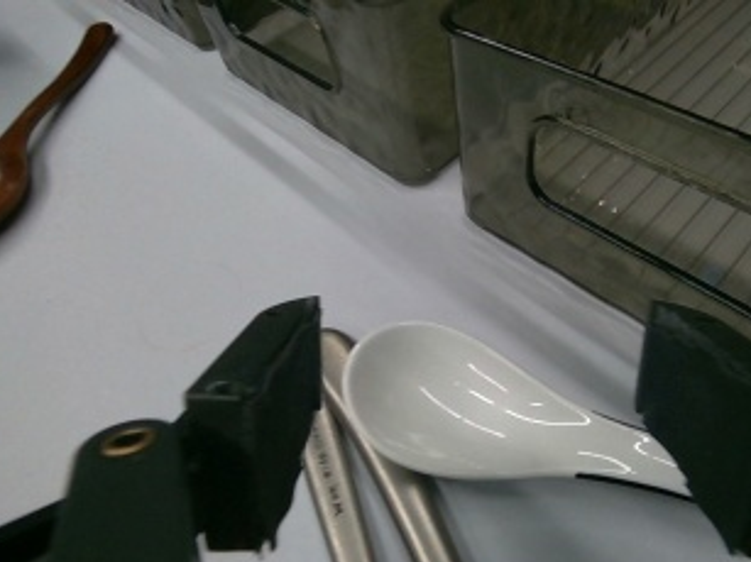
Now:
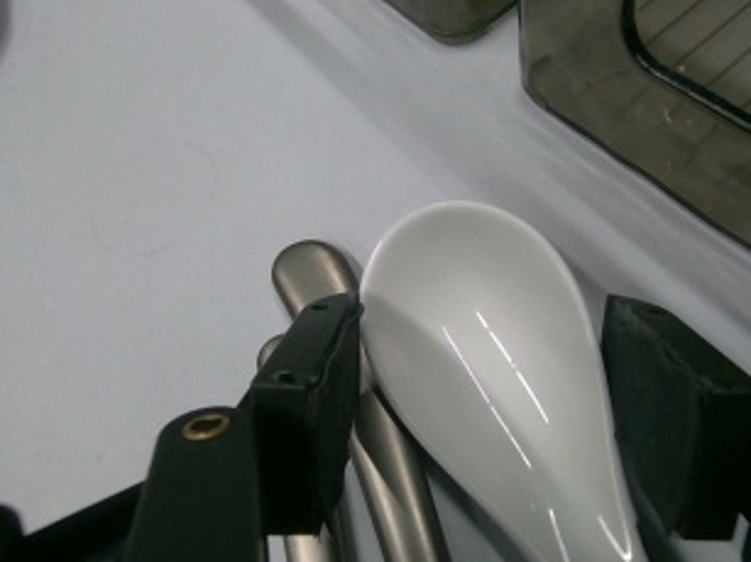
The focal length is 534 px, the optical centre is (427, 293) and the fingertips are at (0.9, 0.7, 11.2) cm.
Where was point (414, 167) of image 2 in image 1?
[395, 273]
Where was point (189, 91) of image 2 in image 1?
[210, 225]
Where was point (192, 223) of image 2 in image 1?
[224, 323]
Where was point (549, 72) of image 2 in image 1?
[483, 204]
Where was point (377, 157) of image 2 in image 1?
[367, 267]
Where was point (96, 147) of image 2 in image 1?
[136, 270]
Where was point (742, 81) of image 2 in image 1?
[608, 208]
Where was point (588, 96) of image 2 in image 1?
[511, 219]
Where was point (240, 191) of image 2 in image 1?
[262, 297]
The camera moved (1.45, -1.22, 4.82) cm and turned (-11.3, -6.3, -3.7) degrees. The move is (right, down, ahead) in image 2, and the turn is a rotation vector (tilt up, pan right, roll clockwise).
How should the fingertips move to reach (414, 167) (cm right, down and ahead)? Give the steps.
Same point in image 1: (395, 273)
Lens distortion: small
With the camera's turn undone = (395, 273) rotated by (11.3, 6.3, 3.7) degrees = (459, 165)
Disparity in x = 459 − 414 = 45 px
Pixels from centre = 459 − 427 = 32 px
Depth = (focal length × move right − pixels from centre × move ahead) / disparity = (534 × 1.45 − 32 × 4.82) / 45 = (774.3 − 154.24) / 45 = 620.06 / 45 = 13.8 cm
Right of the camera = (x − centre x) × depth / focal length = (414 − 427) × 13.8 / 534 = -0.3 cm
Down from the camera = (y − centre y) × depth / focal length = (167 − 293) × 13.8 / 534 = -3.3 cm
Offset = (right, down, depth) − fingertips = (-0.3, -3.3, 13.8) − (0.9, 0.7, 11.2) = (-1.2, -4.0, 2.6) cm
If I closed now, would that point be between the fingertips? no
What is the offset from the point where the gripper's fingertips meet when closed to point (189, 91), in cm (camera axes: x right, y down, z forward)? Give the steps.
Same point in image 1: (210, 225)
Lens distortion: small
With the camera's turn undone = (210, 225) rotated by (11.3, 6.3, 3.7) degrees = (276, 106)
Disparity in x = 276 − 189 = 87 px
Pixels from centre = 276 − 427 = -151 px
Depth = (focal length × move right − pixels from centre × move ahead) / disparity = (534 × 1.45 − (-151) × 4.82) / 87 = (774.3 − (-727.82)) / 87 = 1502.12 / 87 = 17.3 cm
Right of the camera = (x − centre x) × depth / focal length = (189 − 427) × 17.3 / 534 = -7.7 cm
Down from the camera = (y − centre y) × depth / focal length = (91 − 293) × 17.3 / 534 = -6.5 cm
Offset = (right, down, depth) − fingertips = (-7.7, -6.5, 17.3) − (0.9, 0.7, 11.2) = (-8.6, -7.2, 6.1) cm
If I closed now, would that point be between the fingertips? no
